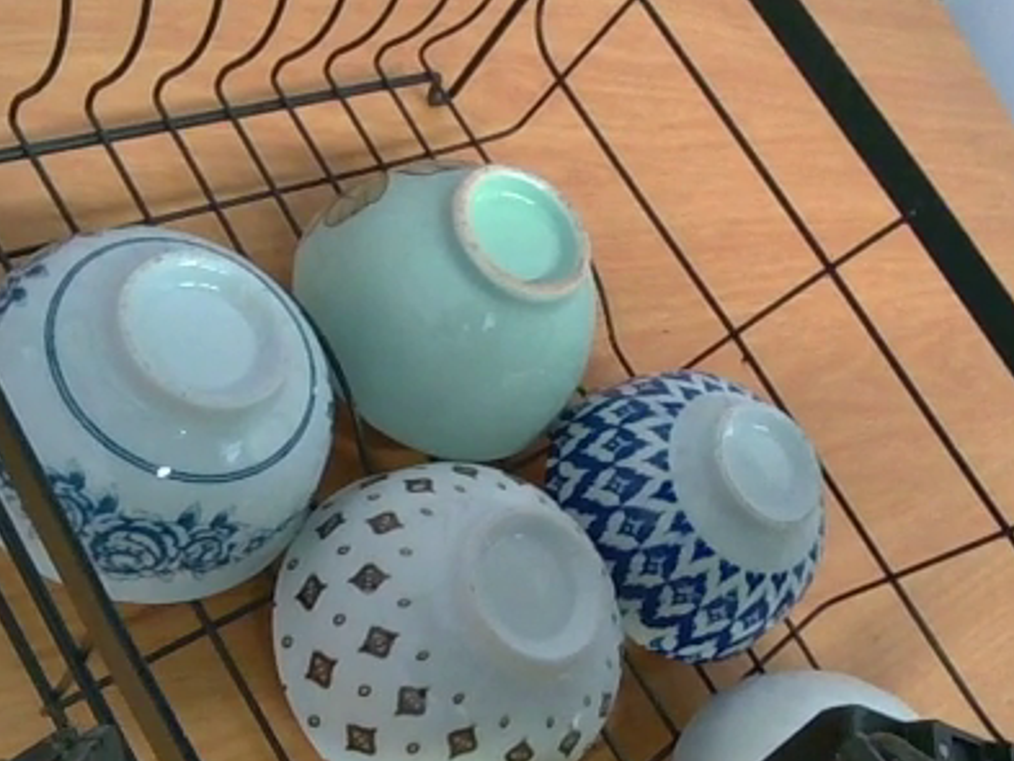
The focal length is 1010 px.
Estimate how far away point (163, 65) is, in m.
0.40
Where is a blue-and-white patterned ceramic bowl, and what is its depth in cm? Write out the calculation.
Location: (695, 488)
Edges: (631, 382), (768, 625)
Apparent span = sqrt((768 - 631)^2 + (625 - 382)^2) = 279 px
Physical span ≈ 9.8 cm
Distance from the camera = focal length * physical span / apparent span = 1010 * 9.8 / 279 = 35.5 cm
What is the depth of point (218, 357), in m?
0.28
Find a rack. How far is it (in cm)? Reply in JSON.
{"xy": [207, 24], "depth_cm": 38.0}
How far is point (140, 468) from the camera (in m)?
0.25
